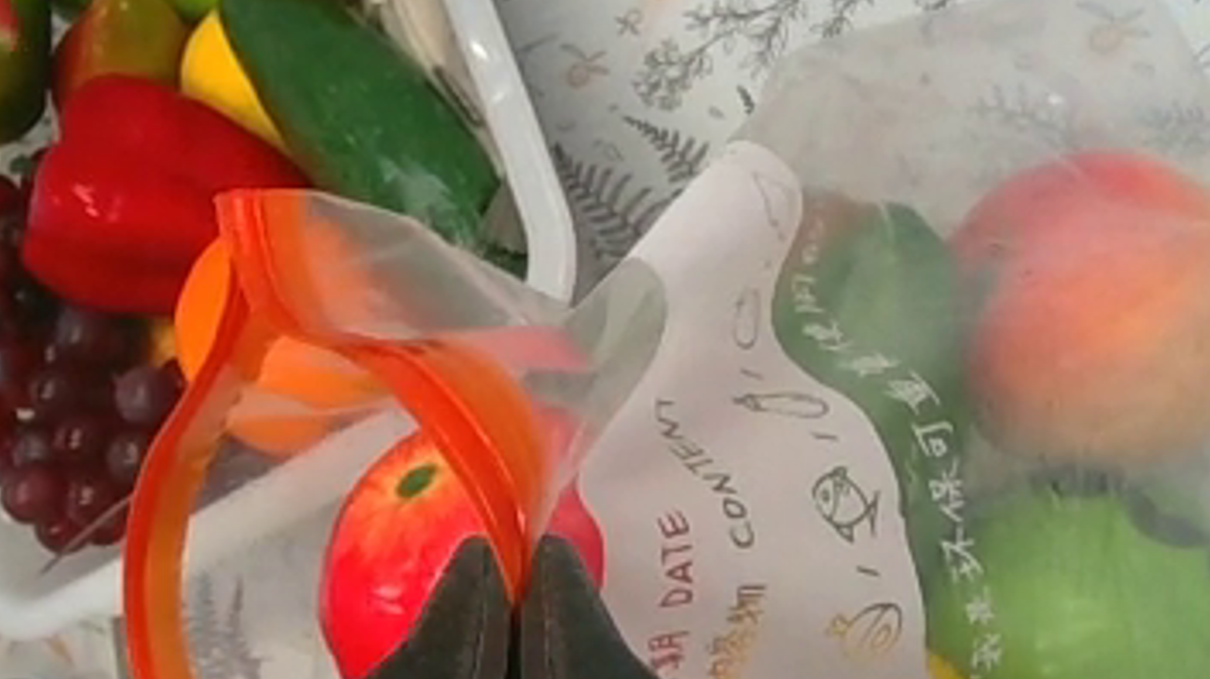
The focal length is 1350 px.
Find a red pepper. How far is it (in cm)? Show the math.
Pixel: (138, 166)
Edge pixels: (44, 284), (214, 114)
Span in pixels = √((214 − 44)² + (284 − 114)²) = 240 px
Real span ≈ 8.2 cm
Depth = focal length × real span / span in pixels = 1350 × 8.2 / 240 = 46.1 cm
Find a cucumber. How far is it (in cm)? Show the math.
Pixel: (368, 125)
Edge pixels: (302, 163), (406, 59)
Span in pixels = √((406 − 302)² + (163 − 59)²) = 147 px
Real span ≈ 4.4 cm
Depth = focal length × real span / span in pixels = 1350 × 4.4 / 147 = 40.4 cm
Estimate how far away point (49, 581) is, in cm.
46.6
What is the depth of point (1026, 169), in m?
0.38
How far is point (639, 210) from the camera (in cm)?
46.7
